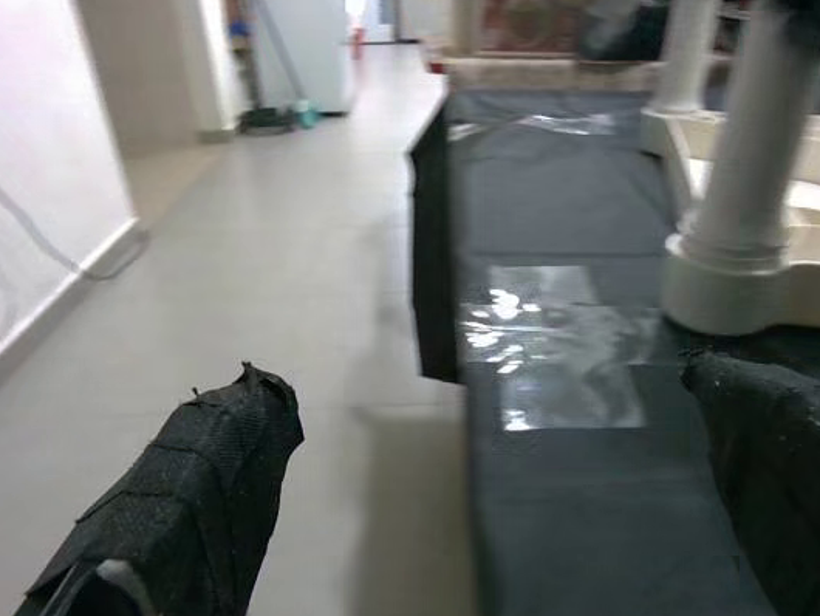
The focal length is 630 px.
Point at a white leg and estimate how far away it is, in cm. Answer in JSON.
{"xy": [726, 263], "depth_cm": 29.8}
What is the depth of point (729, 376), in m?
0.091
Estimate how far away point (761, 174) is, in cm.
28.0
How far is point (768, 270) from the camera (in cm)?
29.6
